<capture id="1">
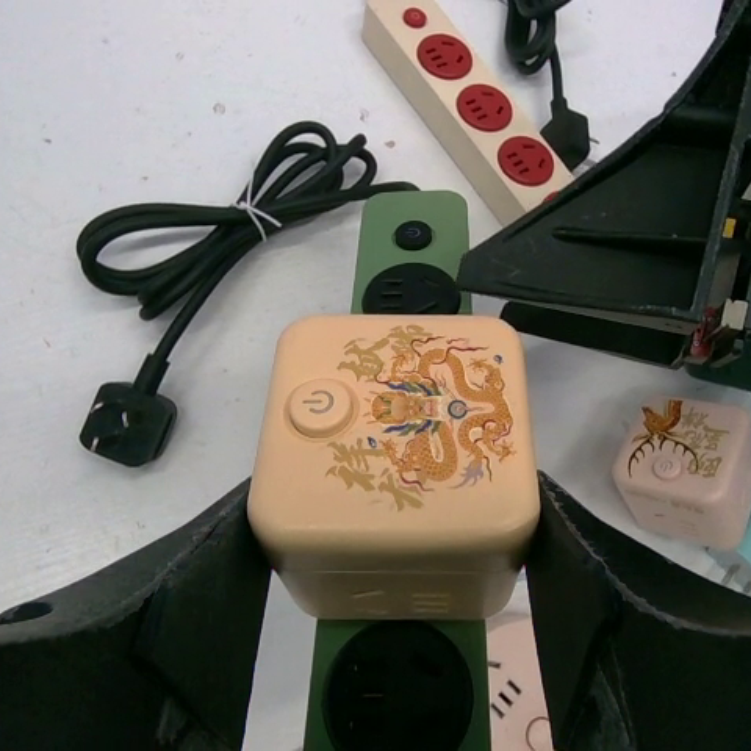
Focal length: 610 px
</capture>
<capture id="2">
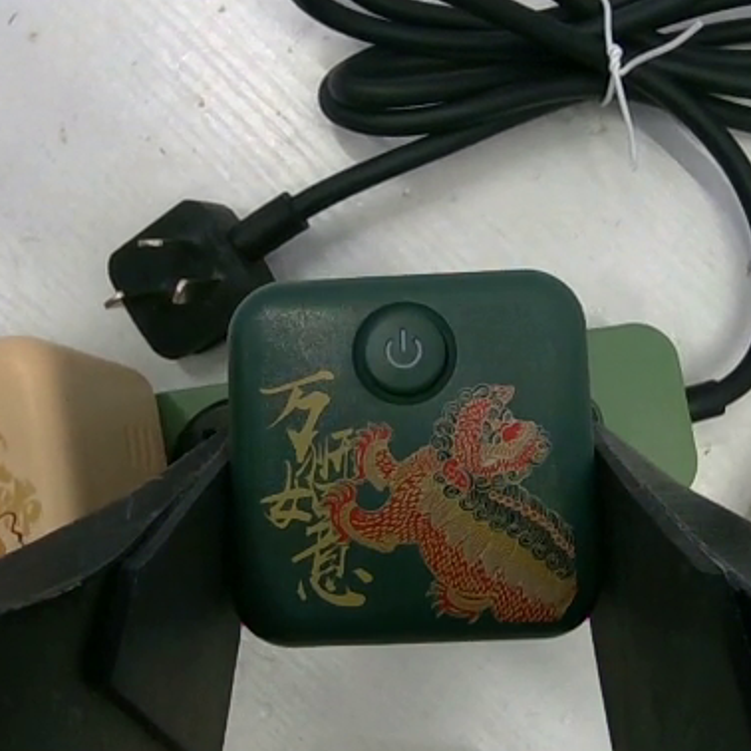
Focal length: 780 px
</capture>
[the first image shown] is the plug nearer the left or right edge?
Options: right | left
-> right
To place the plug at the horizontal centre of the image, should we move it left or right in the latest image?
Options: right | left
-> right
